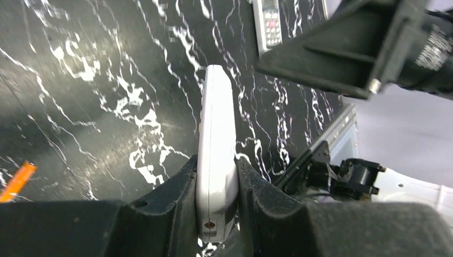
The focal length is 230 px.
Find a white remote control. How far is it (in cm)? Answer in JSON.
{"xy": [217, 187], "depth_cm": 10.3}
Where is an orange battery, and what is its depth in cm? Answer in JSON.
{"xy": [22, 175], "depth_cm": 20.5}
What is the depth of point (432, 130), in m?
0.573
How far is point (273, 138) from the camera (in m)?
0.454
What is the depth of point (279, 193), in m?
0.085
